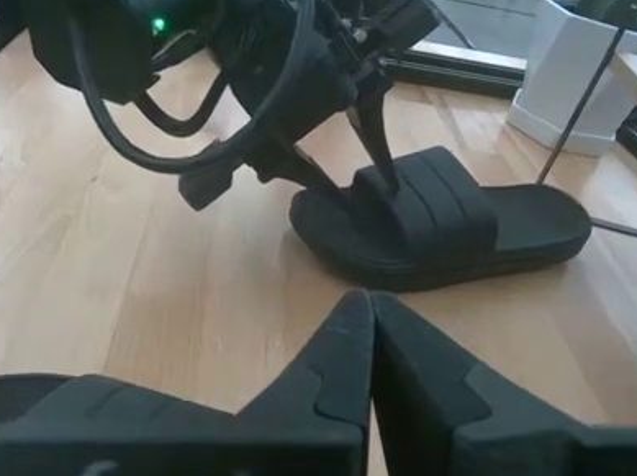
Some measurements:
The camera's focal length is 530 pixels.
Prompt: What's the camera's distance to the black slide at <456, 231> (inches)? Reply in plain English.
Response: The depth of the black slide at <456, 231> is 13.7 inches.

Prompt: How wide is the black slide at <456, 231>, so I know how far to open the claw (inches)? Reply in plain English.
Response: The black slide at <456, 231> has a width of 3.9 inches.

